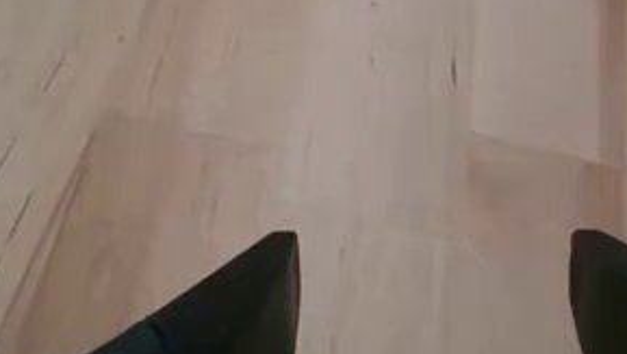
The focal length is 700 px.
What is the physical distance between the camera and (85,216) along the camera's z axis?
16.5 cm

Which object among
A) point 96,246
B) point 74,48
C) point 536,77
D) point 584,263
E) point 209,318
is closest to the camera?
point 209,318

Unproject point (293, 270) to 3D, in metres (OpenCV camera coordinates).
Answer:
(-0.003, 0.013, 0.100)

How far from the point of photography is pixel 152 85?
0.183 m

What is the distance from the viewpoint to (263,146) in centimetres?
18.0

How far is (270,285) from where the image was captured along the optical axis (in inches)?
3.38

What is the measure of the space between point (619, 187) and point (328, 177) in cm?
8.4

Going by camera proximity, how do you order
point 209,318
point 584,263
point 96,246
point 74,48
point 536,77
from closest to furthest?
point 209,318 → point 584,263 → point 96,246 → point 74,48 → point 536,77

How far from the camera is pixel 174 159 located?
0.571ft

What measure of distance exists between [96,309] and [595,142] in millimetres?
140

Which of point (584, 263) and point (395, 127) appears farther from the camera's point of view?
point (395, 127)

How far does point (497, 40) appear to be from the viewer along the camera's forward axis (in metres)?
0.209

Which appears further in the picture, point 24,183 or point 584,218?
point 584,218

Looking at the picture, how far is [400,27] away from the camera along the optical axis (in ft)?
0.672

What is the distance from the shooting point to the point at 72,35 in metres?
0.185

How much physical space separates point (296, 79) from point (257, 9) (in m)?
0.025

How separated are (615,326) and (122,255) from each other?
0.360 ft

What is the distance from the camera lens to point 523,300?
17.2 centimetres

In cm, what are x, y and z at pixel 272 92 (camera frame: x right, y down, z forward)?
(-1.1, -2.3, 18.7)

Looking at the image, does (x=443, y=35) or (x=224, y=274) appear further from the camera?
(x=443, y=35)

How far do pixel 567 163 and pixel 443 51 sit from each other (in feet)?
0.158

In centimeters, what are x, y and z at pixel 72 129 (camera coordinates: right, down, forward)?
(-5.7, -1.2, 17.3)

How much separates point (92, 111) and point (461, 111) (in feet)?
0.318
